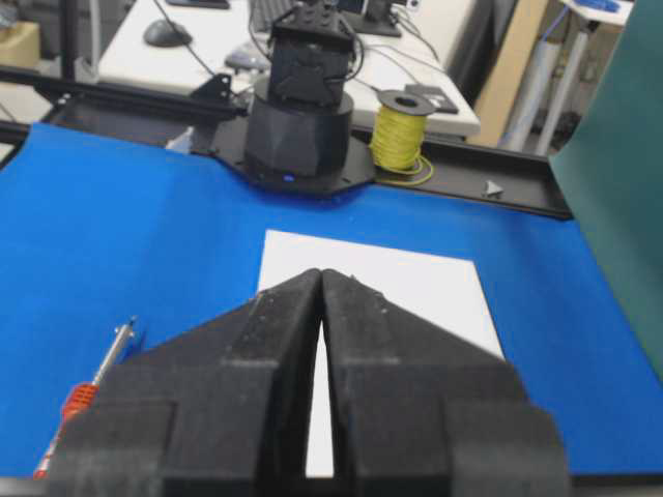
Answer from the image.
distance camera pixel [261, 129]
around 0.709 m
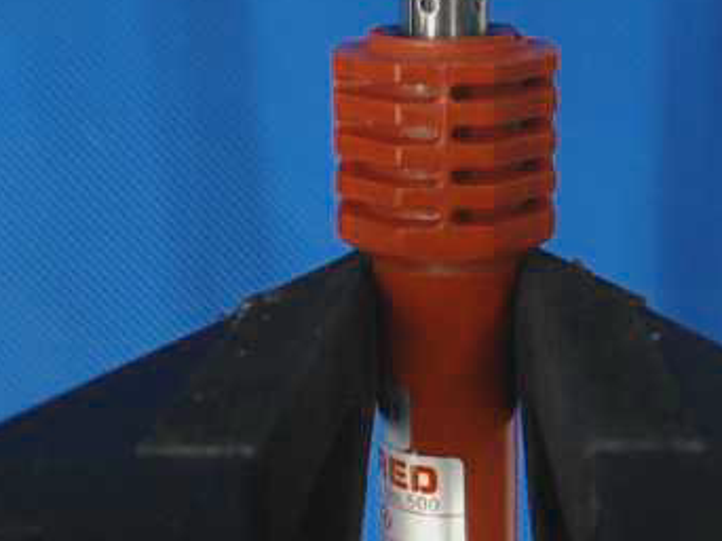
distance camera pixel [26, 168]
around 0.225 m
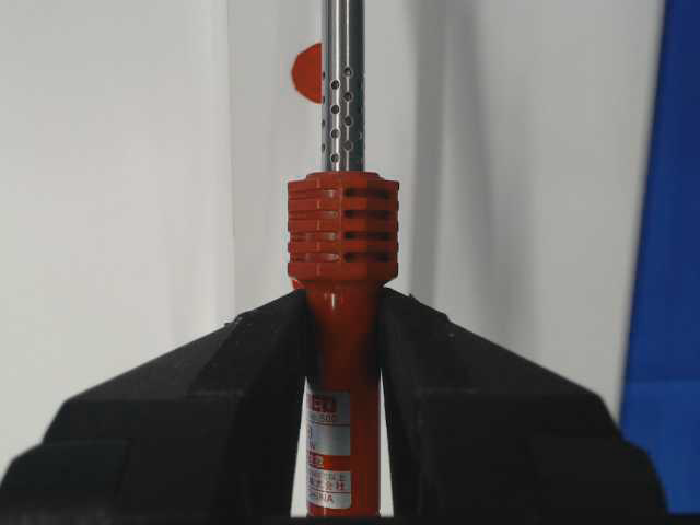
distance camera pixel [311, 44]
around 0.203 m
